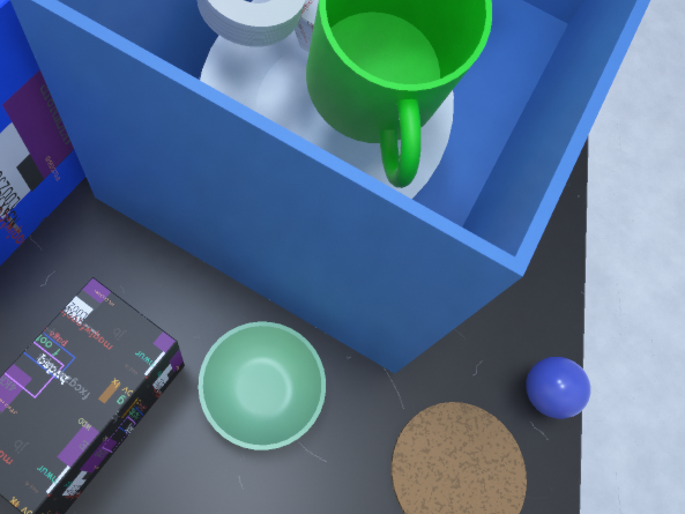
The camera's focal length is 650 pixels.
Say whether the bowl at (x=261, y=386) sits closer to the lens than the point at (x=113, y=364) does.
No.

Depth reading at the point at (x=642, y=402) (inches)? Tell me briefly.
49.3 inches or so.

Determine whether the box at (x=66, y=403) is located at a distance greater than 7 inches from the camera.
Yes.

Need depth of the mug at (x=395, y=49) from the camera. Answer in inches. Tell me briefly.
I'd estimate 15.4 inches.

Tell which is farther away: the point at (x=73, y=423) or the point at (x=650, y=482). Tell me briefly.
The point at (x=650, y=482) is farther.

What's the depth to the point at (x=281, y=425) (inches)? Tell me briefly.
17.4 inches or so.

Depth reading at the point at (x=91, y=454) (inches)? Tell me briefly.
It's about 14.6 inches away.

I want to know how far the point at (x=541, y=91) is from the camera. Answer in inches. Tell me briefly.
Somewhere near 20.6 inches.

